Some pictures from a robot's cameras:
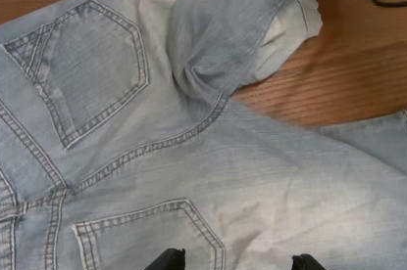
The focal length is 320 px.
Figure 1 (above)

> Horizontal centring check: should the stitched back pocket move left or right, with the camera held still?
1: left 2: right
2: right
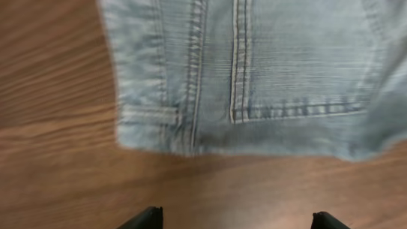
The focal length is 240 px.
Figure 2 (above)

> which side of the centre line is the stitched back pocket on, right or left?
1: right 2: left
1: right
